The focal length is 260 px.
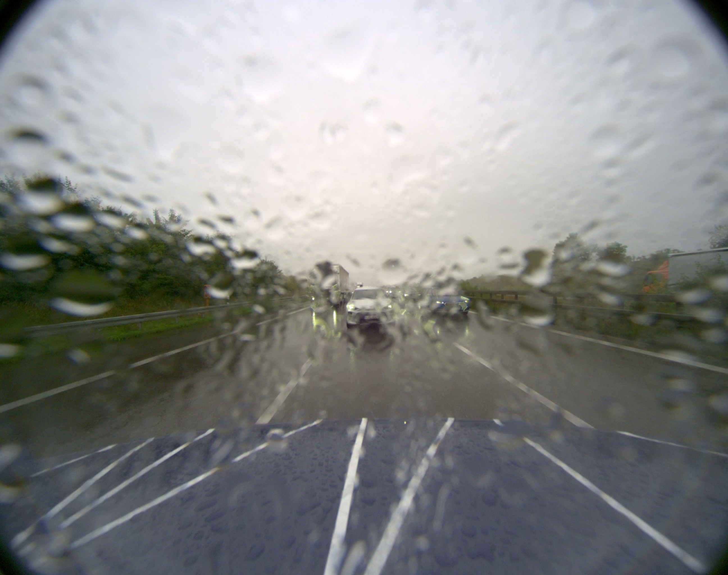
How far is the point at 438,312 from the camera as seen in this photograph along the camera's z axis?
42.1ft

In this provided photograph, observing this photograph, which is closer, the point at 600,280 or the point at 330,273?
the point at 330,273

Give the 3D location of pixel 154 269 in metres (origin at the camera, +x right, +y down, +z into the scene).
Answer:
(-12.96, -1.29, 15.75)

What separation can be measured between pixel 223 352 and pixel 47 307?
10335mm

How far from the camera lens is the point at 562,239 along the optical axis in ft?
227

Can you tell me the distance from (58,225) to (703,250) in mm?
58282

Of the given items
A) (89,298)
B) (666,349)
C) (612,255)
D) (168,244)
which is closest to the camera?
(666,349)

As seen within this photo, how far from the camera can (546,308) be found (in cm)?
1026

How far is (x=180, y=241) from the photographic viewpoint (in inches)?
808

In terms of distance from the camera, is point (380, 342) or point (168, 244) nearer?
point (380, 342)

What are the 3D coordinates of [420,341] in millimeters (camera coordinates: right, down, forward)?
(1667, 1548, 7694)

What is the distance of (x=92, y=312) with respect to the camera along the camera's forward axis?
1208 cm

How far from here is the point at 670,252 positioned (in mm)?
34537

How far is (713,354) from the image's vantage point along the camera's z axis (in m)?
5.06

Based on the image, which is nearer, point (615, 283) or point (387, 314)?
point (387, 314)

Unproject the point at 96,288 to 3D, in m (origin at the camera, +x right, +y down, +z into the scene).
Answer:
(-13.34, -0.07, 12.67)

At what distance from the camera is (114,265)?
13058 mm

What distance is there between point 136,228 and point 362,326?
15.5 meters

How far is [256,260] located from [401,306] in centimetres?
2431

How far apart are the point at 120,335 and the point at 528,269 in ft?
236

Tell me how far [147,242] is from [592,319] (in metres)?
21.1

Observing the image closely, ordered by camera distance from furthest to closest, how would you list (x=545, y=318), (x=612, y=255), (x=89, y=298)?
(x=612, y=255) > (x=89, y=298) > (x=545, y=318)

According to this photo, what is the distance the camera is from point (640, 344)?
6482 mm
